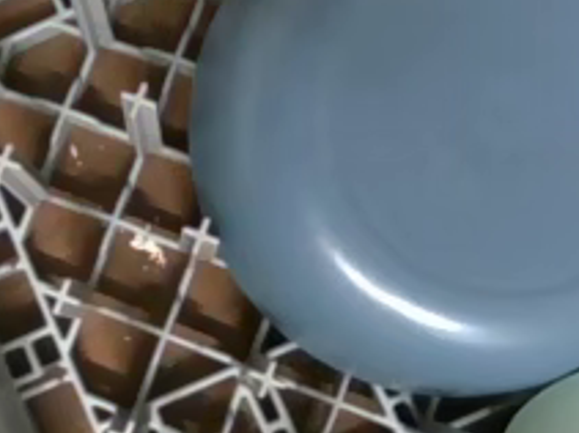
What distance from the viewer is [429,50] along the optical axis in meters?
0.312

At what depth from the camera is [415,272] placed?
0.311 m

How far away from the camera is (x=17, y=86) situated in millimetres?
394

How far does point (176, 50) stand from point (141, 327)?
0.406 feet

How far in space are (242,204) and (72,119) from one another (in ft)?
0.370

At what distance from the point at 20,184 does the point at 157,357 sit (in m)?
0.097

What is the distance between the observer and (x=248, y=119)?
31.0cm

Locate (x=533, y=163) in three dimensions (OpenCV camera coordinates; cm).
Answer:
(7.6, -1.7, 31.8)

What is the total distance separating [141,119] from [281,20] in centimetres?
7.0

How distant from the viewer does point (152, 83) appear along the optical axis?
0.401 meters

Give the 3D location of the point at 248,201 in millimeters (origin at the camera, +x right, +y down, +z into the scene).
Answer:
(-15, -5, 312)

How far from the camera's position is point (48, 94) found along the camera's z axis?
1.294ft

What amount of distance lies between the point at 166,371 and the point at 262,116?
133mm

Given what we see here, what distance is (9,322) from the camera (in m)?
0.375

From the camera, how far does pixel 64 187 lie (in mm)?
391

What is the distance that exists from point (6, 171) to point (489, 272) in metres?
0.202

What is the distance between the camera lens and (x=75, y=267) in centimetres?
38.7

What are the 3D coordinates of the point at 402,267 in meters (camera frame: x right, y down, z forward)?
(0.035, 0.017, 0.311)
